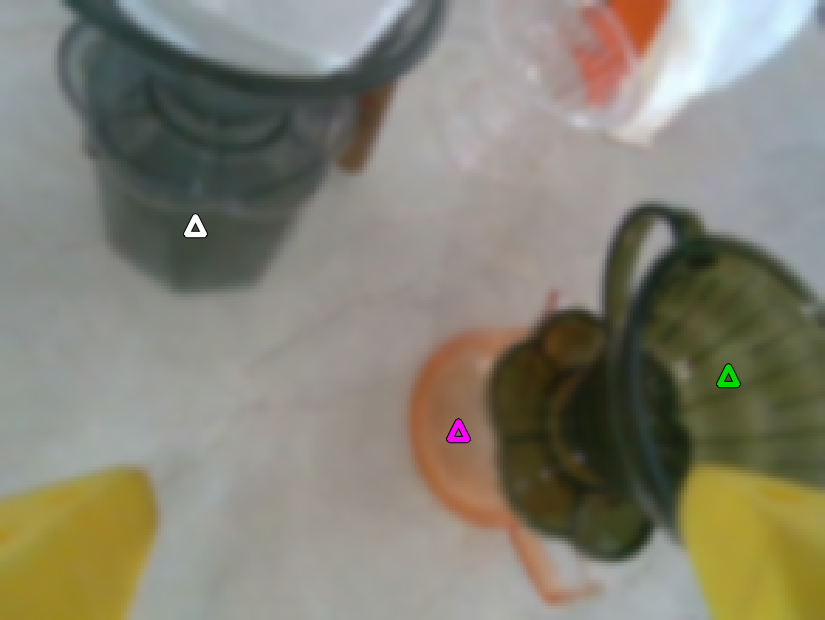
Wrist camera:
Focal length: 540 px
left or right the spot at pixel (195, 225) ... left
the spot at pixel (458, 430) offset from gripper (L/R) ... right 2.4 cm
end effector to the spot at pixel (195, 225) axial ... 11.5 cm
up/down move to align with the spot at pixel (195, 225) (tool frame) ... up 1.0 cm
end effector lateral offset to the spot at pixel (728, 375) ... right 11.7 cm
